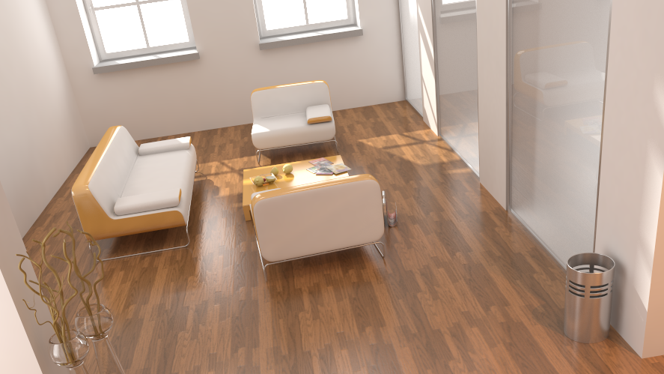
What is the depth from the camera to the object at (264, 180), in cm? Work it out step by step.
Edge pixels: (252, 182), (275, 176)
Real size parallel to the image plane: about 23.0 cm
Size in pixels = sqrt((275 - 252)^2 + (182 - 176)^2) = 24 px
Focal length: about 660 px
Depth = focal length * real size / size in pixels = 660 * 23.0 / 24 = 632.5 cm
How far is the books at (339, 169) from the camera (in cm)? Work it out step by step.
Edge pixels: (325, 166), (350, 168)
Real size parallel to the image plane: about 24.8 cm
Size in pixels = sqrt((350 - 325)^2 + (168 - 166)^2) = 25 px
Depth = focal length * real size / size in pixels = 660 * 24.8 / 25 = 654.7 cm
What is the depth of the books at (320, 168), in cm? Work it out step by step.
Edge pixels: (306, 170), (331, 170)
Real size parallel to the image plane: about 24.5 cm
Size in pixels = 331 - 306 = 25 px
Depth = focal length * real size / size in pixels = 660 * 24.5 / 25 = 646.8 cm
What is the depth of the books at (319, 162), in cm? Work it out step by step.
Edge pixels: (310, 163), (332, 161)
Real size parallel to the image plane: about 22.2 cm
Size in pixels = sqrt((332 - 310)^2 + (163 - 161)^2) = 22 px
Depth = focal length * real size / size in pixels = 660 * 22.2 / 22 = 666.0 cm
